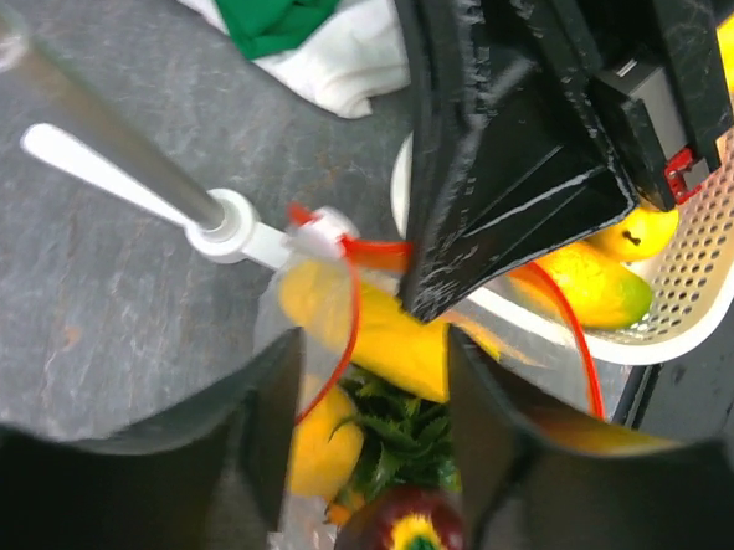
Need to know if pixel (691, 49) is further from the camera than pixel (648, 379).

No

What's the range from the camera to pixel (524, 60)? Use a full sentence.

From the lens, pixel (524, 60) is about 10.7 cm away.

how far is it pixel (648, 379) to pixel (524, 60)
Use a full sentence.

A straight line from pixel (648, 379) to pixel (524, 60) would be 37.0 cm long.

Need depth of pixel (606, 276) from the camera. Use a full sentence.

The range from the camera to pixel (606, 276) is 34.0 cm.

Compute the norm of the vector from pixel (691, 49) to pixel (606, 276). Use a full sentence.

Pixel (691, 49) and pixel (606, 276) are 26.7 cm apart.

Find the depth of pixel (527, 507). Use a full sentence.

The camera is separated from pixel (527, 507) by 6.7 cm.

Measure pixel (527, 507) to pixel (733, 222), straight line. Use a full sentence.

The straight-line distance between pixel (527, 507) and pixel (733, 222) is 36.0 cm.

